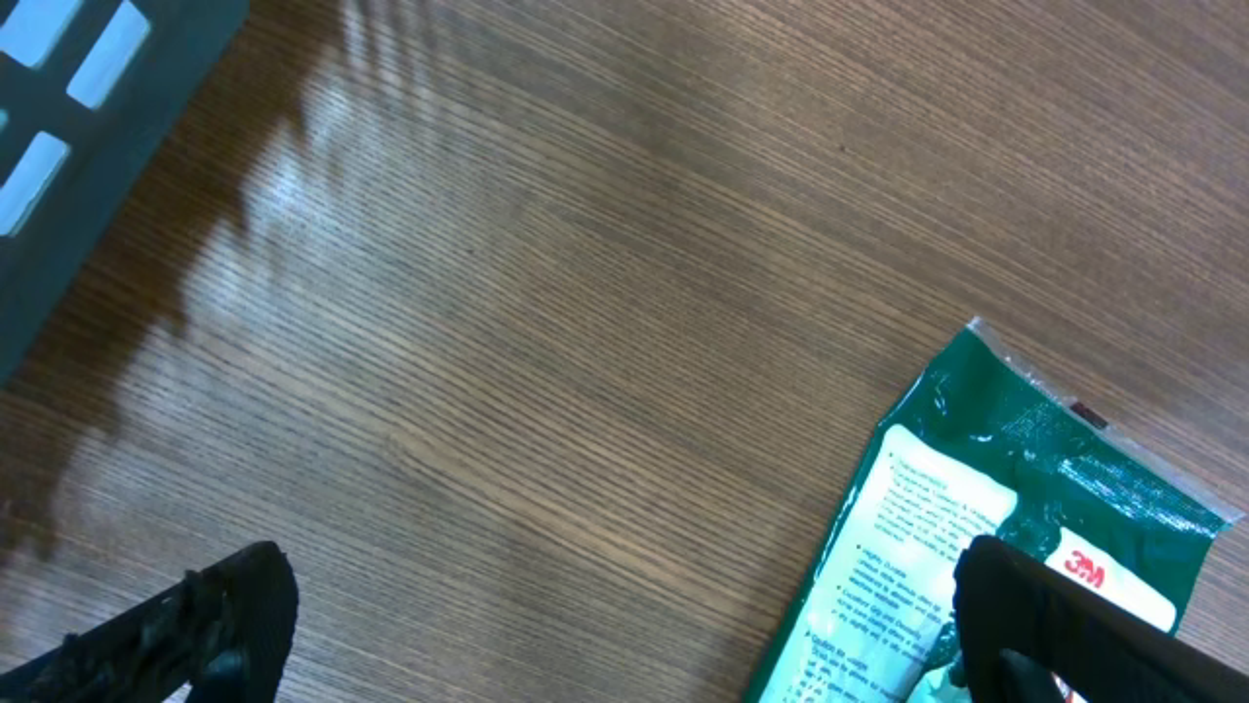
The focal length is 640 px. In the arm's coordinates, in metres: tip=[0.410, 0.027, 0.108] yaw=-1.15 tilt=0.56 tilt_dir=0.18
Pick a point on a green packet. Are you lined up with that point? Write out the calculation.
Green packet: at (996, 459)
Spot straight below the gripper: (571, 482)
Offset right in the image ≈ 0.153 m
Offset up in the image ≈ 0.008 m
Image right, in the arm's axes = (cos(yaw), sin(yaw)) = (cos(-1.15), sin(-1.15)) = (0.408, -0.913)
Image up, in the arm's axes = (-sin(yaw), cos(yaw)) = (0.913, 0.408)
Move = offset right × image right + offset up × image up = 0.153 × (0.408, -0.913) + 0.008 × (0.913, 0.408) = (0.070, -0.136) m
New position = tip + move = (0.410, 0.027) + (0.070, -0.136) = (0.480, -0.109) m
Length of the move = √(0.070² + (-0.136)²) = 0.153 m
Lined up (within 0.02 m)? 0.153 ≥ 0.02, so no
